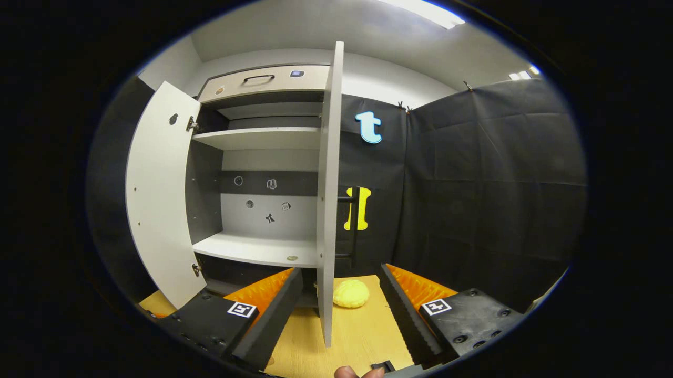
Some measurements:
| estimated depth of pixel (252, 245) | 57.2 centimetres. |
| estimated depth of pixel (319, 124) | 75.0 centimetres. |
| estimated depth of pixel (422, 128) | 103.8 centimetres. |
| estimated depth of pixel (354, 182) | 113.1 centimetres. |
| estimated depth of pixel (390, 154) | 117.3 centimetres. |
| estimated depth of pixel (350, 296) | 59.9 centimetres. |
